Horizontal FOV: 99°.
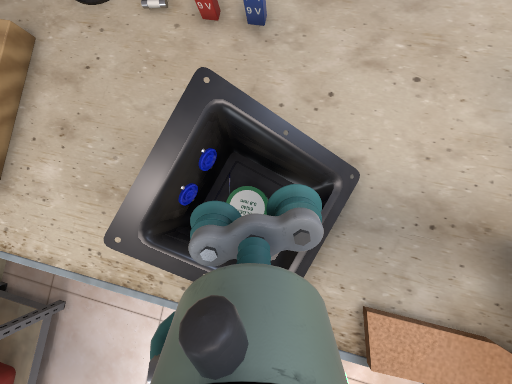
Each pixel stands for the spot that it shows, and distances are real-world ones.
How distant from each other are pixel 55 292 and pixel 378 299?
4.943ft

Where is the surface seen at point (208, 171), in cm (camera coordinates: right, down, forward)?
(-6.2, -2.7, 28.5)

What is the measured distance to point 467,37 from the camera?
11.10 inches

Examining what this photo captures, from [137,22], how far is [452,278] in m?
0.569

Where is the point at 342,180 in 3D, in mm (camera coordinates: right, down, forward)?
(107, -14, 270)

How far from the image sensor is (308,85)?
303mm

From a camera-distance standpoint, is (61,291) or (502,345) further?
(61,291)

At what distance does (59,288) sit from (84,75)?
126.9 cm

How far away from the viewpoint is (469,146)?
27.5 centimetres

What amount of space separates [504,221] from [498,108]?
14.0 centimetres

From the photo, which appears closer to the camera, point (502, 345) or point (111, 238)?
point (111, 238)

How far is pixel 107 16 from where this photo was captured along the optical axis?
1.140 feet

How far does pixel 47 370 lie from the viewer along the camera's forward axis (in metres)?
1.106

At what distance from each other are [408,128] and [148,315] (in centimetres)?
125.7

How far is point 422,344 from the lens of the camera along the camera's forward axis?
255 millimetres

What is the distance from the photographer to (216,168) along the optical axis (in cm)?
30.1

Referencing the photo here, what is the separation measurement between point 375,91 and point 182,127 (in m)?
0.254

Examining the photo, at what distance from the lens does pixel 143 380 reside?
1.044 meters

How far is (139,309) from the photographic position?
106.6 cm

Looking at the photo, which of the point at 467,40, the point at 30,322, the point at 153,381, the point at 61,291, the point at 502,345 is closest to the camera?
the point at 153,381

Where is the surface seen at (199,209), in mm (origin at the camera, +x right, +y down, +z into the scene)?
(-33, 10, 129)

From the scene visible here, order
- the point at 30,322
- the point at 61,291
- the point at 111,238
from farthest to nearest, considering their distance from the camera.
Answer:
the point at 61,291
the point at 30,322
the point at 111,238
